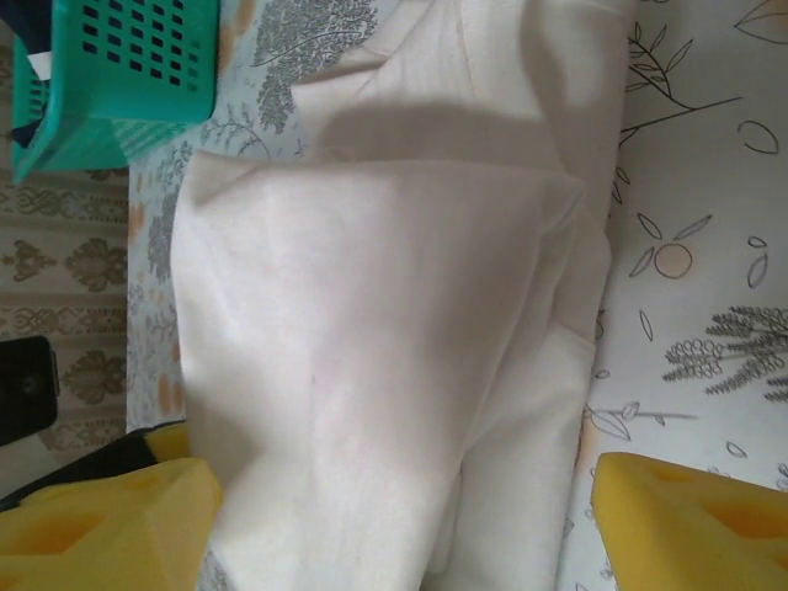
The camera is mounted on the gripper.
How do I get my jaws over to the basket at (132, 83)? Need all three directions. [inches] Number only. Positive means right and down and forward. (-6.8, -2.6, 10.7)
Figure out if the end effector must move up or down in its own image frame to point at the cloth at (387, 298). up
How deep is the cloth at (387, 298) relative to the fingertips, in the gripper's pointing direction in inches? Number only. 1.9
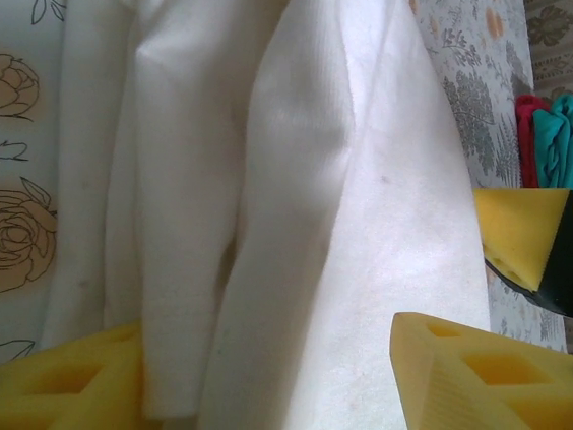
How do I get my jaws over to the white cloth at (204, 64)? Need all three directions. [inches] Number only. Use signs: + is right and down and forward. (-0.8, -2.2, 1.2)
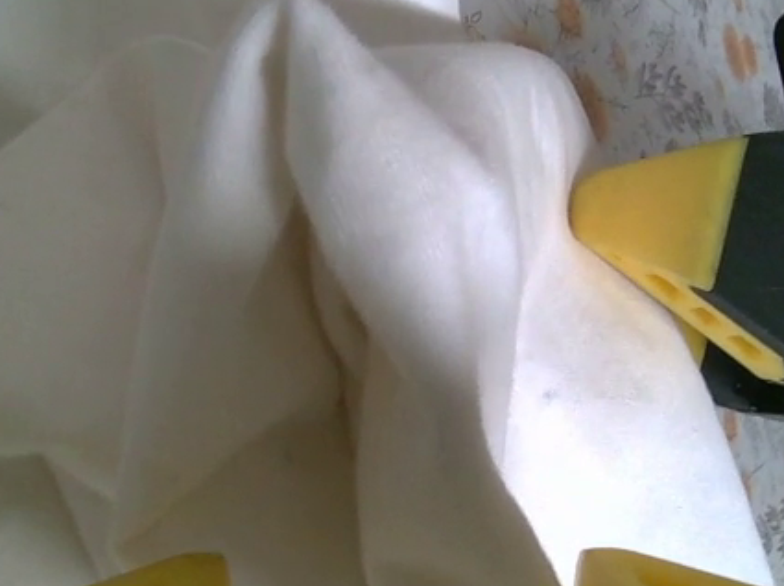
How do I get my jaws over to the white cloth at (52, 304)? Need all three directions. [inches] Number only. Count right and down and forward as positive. (-2.2, -1.0, 1.2)
